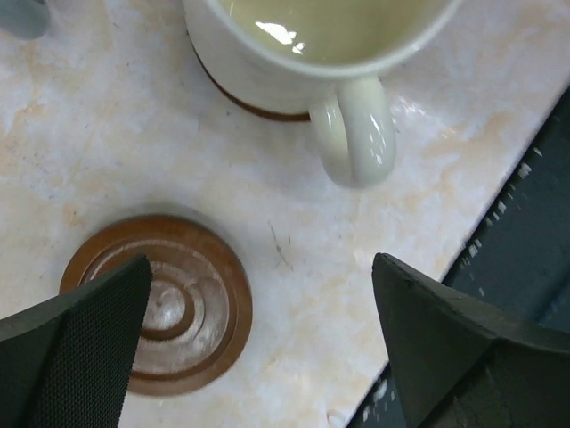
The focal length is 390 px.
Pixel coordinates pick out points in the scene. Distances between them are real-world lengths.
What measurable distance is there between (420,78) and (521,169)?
79 mm

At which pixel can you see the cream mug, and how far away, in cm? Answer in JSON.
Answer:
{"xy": [269, 67], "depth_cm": 11.7}

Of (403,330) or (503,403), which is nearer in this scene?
(503,403)

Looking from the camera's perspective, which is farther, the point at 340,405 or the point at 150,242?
the point at 340,405

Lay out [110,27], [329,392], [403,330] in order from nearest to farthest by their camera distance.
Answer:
[403,330]
[110,27]
[329,392]

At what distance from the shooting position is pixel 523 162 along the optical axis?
8.88 inches

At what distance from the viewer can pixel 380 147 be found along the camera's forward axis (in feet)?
0.440

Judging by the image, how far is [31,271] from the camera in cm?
21.3

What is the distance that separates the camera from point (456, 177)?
0.225 metres

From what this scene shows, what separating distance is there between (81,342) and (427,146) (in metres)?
0.195

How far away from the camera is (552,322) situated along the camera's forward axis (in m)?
0.241

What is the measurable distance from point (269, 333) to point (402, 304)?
0.427ft

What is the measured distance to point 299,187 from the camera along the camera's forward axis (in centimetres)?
21.8

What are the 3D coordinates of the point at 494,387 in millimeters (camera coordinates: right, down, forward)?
(40, 33, 75)

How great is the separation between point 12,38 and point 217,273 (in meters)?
0.164

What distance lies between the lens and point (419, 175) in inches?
8.76

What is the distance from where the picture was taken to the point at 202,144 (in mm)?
209

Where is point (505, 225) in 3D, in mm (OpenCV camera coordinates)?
(128, 6, 231)
